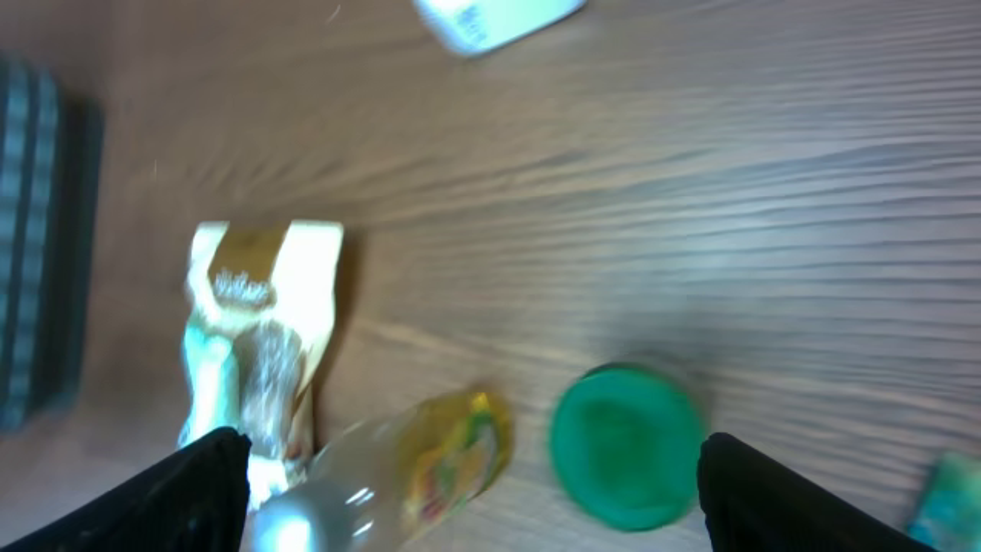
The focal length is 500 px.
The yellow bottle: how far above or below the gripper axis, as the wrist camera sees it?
down by 8.9 centimetres
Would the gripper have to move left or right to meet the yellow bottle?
left
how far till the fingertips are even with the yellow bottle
8.0 centimetres
